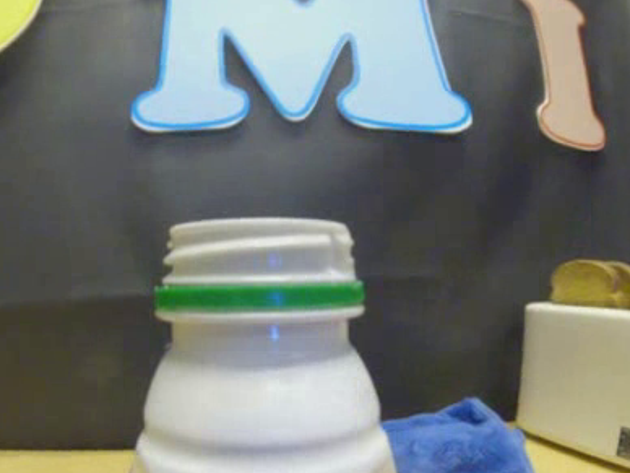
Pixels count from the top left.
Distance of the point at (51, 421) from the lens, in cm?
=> 46.9 cm
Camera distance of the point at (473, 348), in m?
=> 0.580 m
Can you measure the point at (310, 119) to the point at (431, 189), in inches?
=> 6.1 in
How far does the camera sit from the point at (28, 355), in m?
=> 0.463 m
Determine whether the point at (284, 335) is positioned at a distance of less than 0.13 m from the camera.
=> yes
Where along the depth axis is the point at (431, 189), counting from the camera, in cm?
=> 57.1 cm
